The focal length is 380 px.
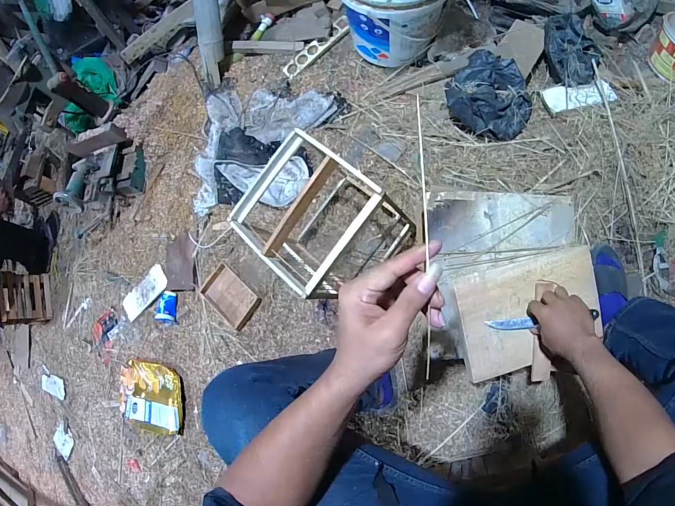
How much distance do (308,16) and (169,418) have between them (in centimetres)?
133.8

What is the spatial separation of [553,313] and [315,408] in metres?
0.385

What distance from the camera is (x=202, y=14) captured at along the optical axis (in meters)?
0.944

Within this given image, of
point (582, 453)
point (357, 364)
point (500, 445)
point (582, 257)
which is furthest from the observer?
point (500, 445)

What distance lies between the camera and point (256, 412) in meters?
0.421

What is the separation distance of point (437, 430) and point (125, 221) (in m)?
1.152

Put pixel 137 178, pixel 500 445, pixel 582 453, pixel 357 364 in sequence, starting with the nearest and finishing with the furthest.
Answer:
pixel 357 364, pixel 582 453, pixel 500 445, pixel 137 178

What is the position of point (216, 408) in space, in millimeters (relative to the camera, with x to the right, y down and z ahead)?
(-158, 195, 433)

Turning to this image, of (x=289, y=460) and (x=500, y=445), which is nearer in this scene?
(x=289, y=460)

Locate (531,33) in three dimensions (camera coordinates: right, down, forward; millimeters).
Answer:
(568, -669, 892)

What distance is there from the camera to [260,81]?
1.133 metres

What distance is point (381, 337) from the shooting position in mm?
310

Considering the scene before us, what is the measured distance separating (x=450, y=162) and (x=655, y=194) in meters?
0.585

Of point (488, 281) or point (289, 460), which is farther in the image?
point (488, 281)

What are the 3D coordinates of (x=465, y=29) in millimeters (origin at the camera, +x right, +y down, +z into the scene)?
(354, -656, 917)

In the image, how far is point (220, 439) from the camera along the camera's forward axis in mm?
433

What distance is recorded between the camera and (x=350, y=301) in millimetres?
321

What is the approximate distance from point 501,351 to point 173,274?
0.908 m

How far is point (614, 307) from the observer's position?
2.089ft

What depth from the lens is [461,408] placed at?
78.2 centimetres

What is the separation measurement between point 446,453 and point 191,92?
4.238 ft

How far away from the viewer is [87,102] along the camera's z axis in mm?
924
